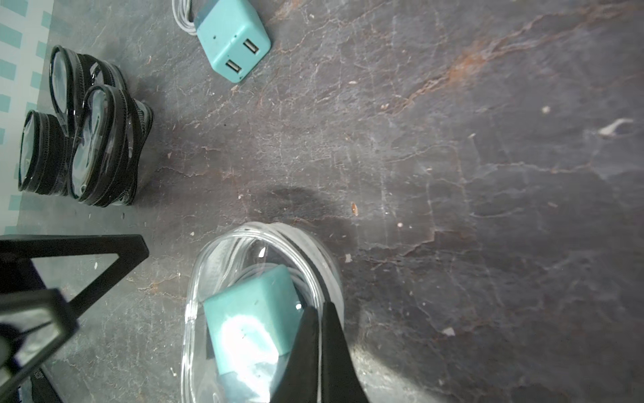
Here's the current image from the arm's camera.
the teal adapter at pixel (250, 313) depth estimate (millimetres) ... 101
the point at (123, 106) z distance from camera (millimetres) ... 201
the point at (186, 104) distance to camera (millimetres) ... 203
depth diff the point at (174, 346) - the point at (215, 14) (millimetres) ... 33
nearest to cam (the point at (296, 177)|the point at (475, 315)) ... point at (475, 315)
